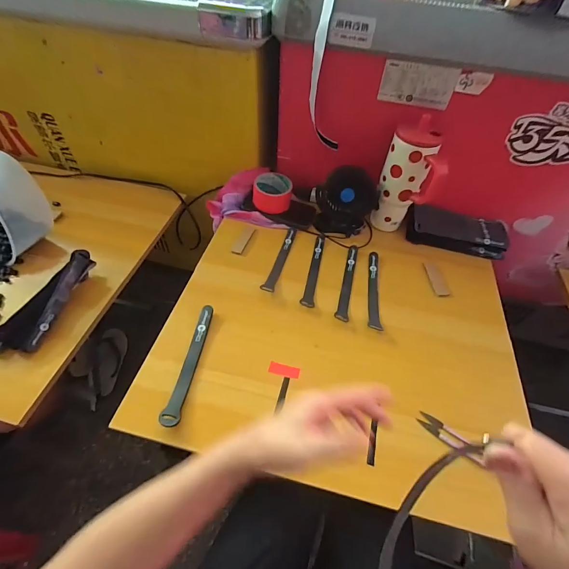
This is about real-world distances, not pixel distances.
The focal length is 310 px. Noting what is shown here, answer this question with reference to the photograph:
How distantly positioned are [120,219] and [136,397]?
55.7cm

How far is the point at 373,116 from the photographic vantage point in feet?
1.96

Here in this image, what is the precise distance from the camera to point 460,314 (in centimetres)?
58.5

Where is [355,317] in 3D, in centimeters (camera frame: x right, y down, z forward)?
(12.9, 5.9, 56.3)

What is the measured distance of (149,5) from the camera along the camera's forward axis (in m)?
0.64

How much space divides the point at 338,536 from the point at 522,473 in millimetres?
354

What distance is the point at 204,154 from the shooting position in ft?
3.08

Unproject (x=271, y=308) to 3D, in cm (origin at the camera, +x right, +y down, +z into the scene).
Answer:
(-2.4, 4.3, 55.8)

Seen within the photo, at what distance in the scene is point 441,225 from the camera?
675 mm

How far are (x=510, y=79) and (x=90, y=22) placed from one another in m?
0.80

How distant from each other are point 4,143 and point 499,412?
1.39 metres

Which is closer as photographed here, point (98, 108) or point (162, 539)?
point (162, 539)

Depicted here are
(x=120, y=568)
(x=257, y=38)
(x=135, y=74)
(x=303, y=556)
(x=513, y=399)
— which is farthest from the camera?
(x=135, y=74)

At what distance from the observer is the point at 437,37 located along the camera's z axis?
48.7 cm

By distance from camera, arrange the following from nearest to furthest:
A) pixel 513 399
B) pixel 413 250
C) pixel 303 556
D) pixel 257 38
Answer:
pixel 303 556, pixel 513 399, pixel 257 38, pixel 413 250

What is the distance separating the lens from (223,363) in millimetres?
498

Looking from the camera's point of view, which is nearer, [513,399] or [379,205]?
[513,399]

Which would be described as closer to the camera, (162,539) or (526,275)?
(162,539)

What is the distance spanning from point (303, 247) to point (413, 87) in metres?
0.35

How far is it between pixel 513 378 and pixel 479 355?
0.06 m

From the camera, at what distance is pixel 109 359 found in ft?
3.49

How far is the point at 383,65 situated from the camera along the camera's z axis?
1.808 feet

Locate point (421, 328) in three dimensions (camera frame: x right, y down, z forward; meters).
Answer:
(0.250, 0.080, 0.567)
